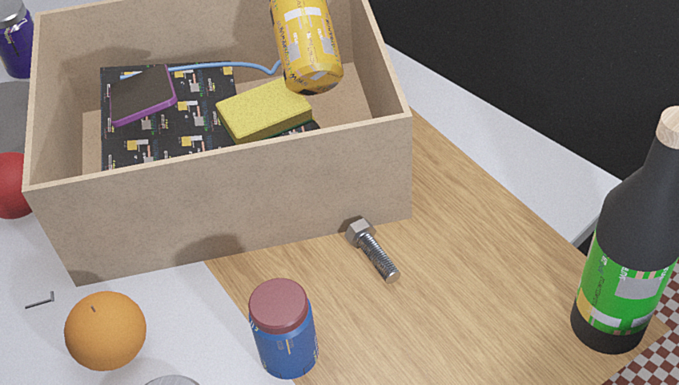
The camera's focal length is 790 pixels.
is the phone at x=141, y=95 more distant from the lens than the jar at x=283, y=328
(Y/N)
Y
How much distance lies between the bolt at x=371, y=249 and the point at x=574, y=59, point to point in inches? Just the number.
24.0
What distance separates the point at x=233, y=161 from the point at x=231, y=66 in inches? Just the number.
10.8
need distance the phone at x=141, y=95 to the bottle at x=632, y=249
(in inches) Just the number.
21.9
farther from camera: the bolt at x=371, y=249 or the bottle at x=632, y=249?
bolt
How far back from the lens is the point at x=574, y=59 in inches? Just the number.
51.3
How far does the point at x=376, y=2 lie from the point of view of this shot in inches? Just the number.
63.4
